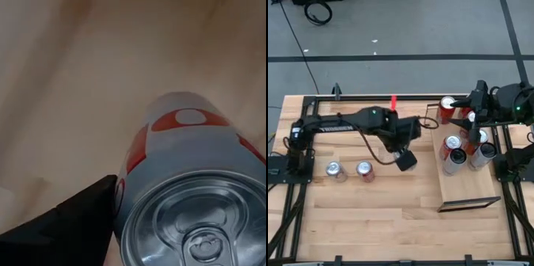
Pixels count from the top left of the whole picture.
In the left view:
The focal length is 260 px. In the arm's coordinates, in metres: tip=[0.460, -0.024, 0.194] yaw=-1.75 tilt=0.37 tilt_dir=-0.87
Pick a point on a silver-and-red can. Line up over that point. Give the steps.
Silver-and-red can: at (203, 214)
Going straight down, the gripper lands at: (195, 189)
Gap right in the picture ≈ -0.006 m, after correcting for the viewing angle (in raw pixels, the point is right of the landing spot)
Gap up in the picture ≈ -0.002 m
Picture right, in the arm's axes = (cos(yaw), sin(yaw)) = (cos(-1.75), sin(-1.75)) = (-0.178, -0.984)
Picture up, in the arm's axes = (-sin(yaw), cos(yaw)) = (0.984, -0.178)
Move = gap right × picture right + gap up × picture up = -0.006 × (-0.178, -0.984) + (-0.002) × (0.984, -0.178) = (-0.001, 0.006) m
Target = tip + move = (0.460, -0.024) + (-0.001, 0.006) = (0.459, -0.018) m
Distance to move = √((-0.001)² + 0.006²) = 0.006 m
Lined up before moving (within 0.02 m)? 0.006 < 0.02, so yes
